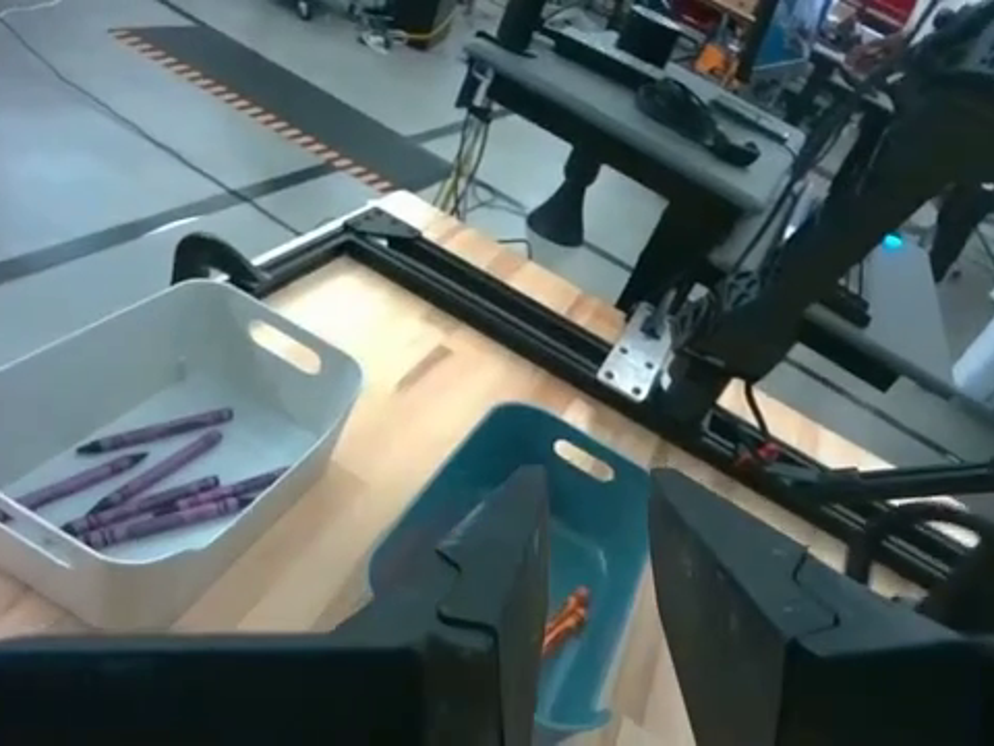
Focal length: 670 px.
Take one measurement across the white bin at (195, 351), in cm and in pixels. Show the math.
Physical span ≈ 16.3 cm
Opposite edges: (98, 323), (217, 574)
Span in pixels = √((217 − 98)² + (574 − 323)²) = 278 px
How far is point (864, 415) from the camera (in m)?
2.742
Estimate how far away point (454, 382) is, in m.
0.594
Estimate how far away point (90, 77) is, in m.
2.440
